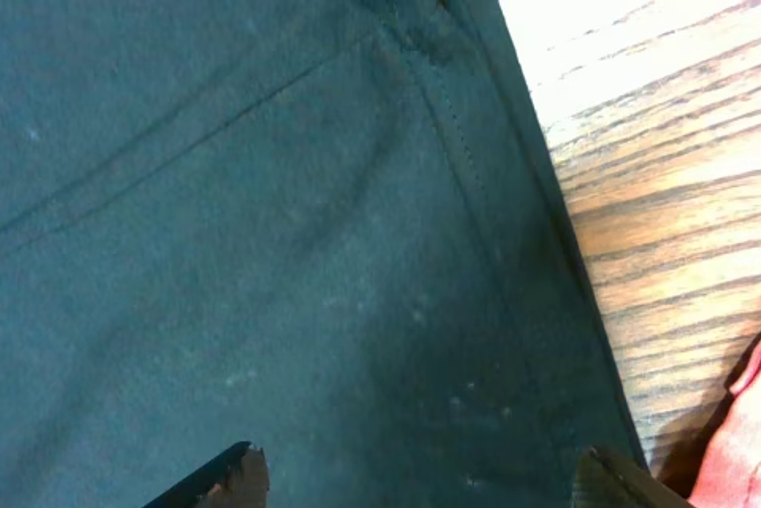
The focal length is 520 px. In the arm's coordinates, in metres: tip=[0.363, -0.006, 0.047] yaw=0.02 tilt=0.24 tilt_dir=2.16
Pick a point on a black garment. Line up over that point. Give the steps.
Black garment: at (244, 253)
Spot straight below the gripper: (444, 359)
Error right in the picture ≈ -0.060 m
Error up in the picture ≈ 0.029 m
Picture right, in the arm's axes = (cos(yaw), sin(yaw)) = (cos(0.02), sin(0.02)) = (1.000, 0.020)
Picture up, in the arm's axes = (-sin(yaw), cos(yaw)) = (-0.020, 1.000)
Move = error right × picture right + error up × picture up = -0.060 × (1.000, 0.020) + 0.029 × (-0.020, 1.000) = (-0.061, 0.028) m
New position = tip + move = (0.363, -0.006) + (-0.061, 0.028) = (0.302, 0.022) m
Length of the move = √((-0.061)² + 0.028²) = 0.067 m
Lined up before moving (within 0.02 m)? 0.067 ≥ 0.02, so no
